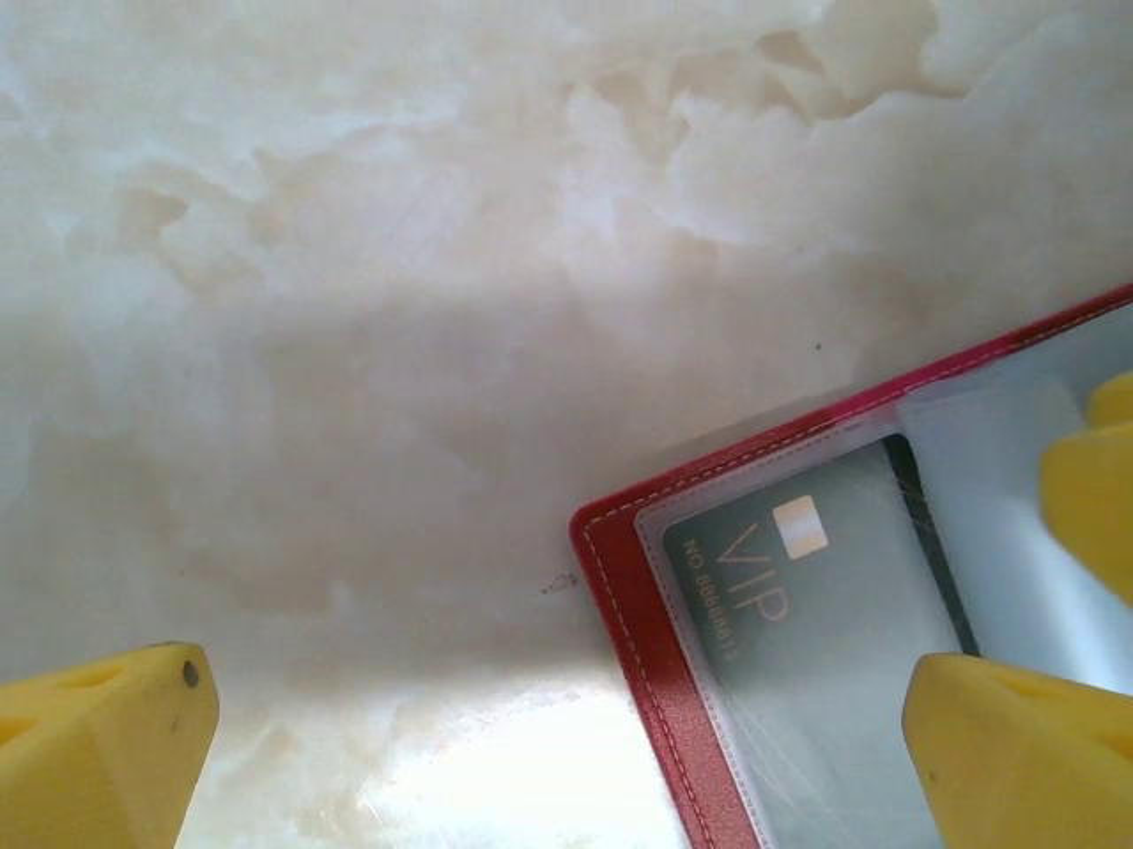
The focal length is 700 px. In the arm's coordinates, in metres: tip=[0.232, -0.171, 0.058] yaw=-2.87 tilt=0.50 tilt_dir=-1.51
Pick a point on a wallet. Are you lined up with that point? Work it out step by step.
Wallet: pixel (776, 579)
Going straight down, the gripper lands at: (533, 607)
Gap right in the picture ≈ 0.050 m
Gap up in the picture ≈ 0.005 m
Picture right, in the arm's axes = (cos(yaw), sin(yaw)) = (cos(-2.87), sin(-2.87)) = (-0.963, -0.268)
Picture up, in the arm's axes = (-sin(yaw), cos(yaw)) = (0.268, -0.963)
Move = gap right × picture right + gap up × picture up = 0.050 × (-0.963, -0.268) + 0.005 × (0.268, -0.963) = (-0.047, -0.018) m
New position = tip + move = (0.232, -0.171) + (-0.047, -0.018) = (0.185, -0.189) m
Length of the move = √((-0.047)² + (-0.018)²) = 0.050 m
Lined up (within 0.02 m)? 0.050 ≥ 0.02, so no
